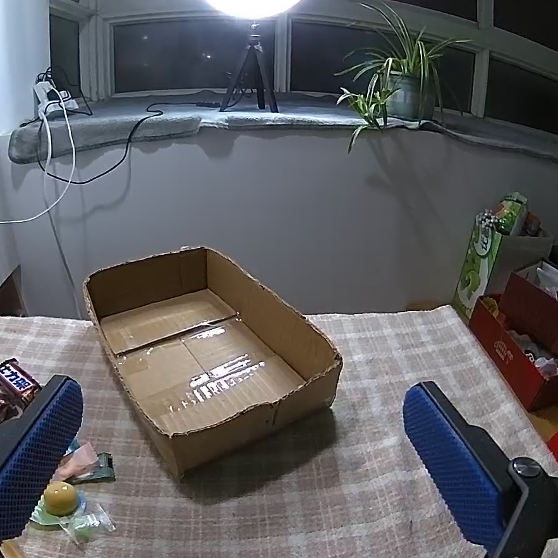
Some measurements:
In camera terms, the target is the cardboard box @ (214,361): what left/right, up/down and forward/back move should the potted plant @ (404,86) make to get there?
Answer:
13.7 inches to the left, 17.9 inches down, 10.5 inches back
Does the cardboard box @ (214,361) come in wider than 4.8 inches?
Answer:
yes
